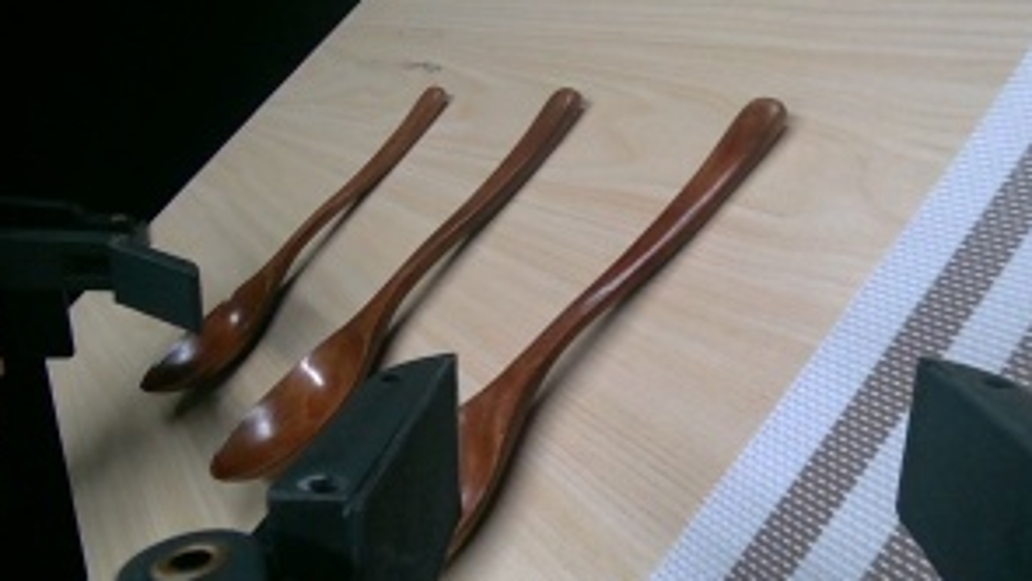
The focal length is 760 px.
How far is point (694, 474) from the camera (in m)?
0.17
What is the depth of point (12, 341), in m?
0.28
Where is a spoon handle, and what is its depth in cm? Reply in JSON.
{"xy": [432, 103], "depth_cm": 35.3}
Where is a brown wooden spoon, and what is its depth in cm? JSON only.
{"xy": [281, 425], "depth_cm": 24.5}
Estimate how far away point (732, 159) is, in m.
0.21
